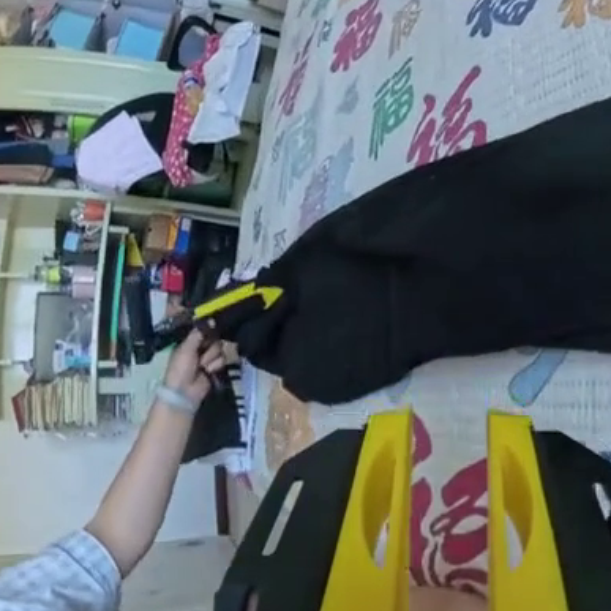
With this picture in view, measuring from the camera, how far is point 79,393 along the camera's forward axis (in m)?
2.35

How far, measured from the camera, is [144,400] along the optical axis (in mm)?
2482

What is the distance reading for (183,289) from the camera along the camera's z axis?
9.104ft

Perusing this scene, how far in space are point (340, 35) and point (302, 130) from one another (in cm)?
17.1

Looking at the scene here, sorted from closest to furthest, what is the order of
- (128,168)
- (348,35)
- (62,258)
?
(348,35)
(128,168)
(62,258)

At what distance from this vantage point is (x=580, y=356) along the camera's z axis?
22.0cm

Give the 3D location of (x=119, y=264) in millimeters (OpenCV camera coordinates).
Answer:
(-1061, -266, 2551)

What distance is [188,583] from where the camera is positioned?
2358 millimetres

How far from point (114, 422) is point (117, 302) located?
2.251 feet

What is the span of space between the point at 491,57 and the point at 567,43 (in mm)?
81

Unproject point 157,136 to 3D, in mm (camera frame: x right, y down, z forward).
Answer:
(-657, -729, 1906)

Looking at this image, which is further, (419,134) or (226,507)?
(226,507)

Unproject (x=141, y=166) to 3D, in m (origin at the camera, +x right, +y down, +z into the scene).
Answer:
(-0.696, -0.587, 1.858)

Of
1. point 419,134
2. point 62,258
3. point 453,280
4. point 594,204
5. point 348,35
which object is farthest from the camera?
point 62,258

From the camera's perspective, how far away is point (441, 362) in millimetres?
339

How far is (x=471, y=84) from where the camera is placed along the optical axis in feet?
1.17

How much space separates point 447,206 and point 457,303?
0.259 feet

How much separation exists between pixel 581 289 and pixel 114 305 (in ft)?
8.57

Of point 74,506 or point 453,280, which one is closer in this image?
point 453,280

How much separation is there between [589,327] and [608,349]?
1.7 cm

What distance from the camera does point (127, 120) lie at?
1.92 meters

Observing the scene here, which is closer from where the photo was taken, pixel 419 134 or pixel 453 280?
pixel 453 280

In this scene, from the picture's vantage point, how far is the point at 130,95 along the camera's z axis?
2.43 metres
